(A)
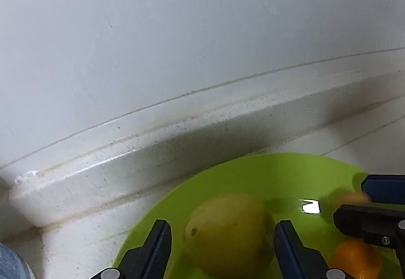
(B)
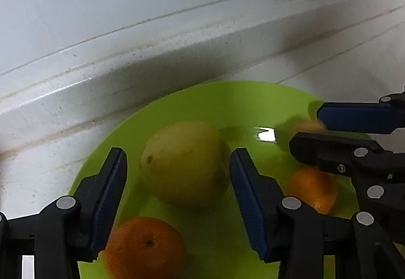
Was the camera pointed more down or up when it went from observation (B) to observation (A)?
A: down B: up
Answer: B: up
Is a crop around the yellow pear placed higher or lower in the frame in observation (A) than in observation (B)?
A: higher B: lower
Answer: B: lower
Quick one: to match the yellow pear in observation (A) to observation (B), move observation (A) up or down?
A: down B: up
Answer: B: up
